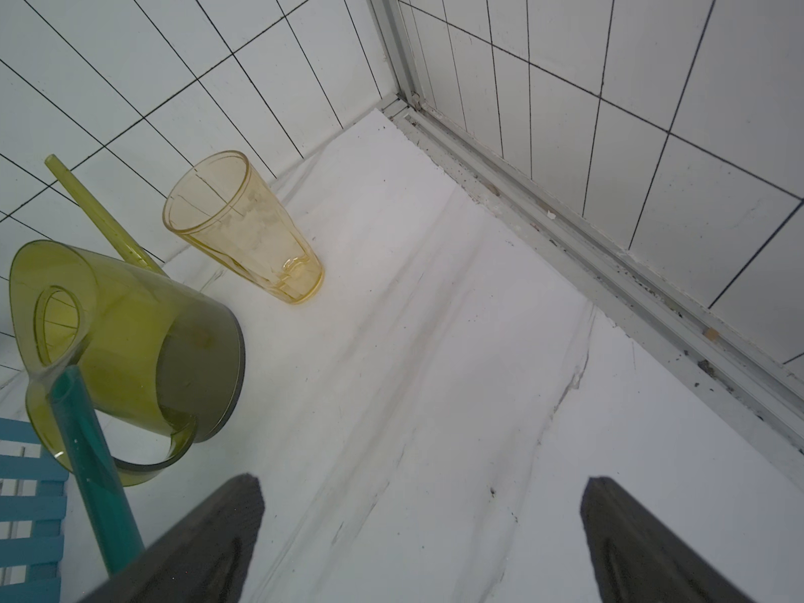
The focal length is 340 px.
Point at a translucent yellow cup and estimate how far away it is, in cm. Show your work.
Location: (245, 229)
Edge pixels: (226, 267), (274, 194)
Span in pixels = sqrt((274 - 226)^2 + (267 - 194)^2) = 87 px
Physical span: about 7.3 cm
Depth = focal length * physical span / span in pixels = 340 * 7.3 / 87 = 28.5 cm
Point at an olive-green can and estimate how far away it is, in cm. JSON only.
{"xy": [124, 335], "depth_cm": 26.7}
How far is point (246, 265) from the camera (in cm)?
30.3
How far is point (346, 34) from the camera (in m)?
0.46
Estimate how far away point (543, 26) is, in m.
0.27
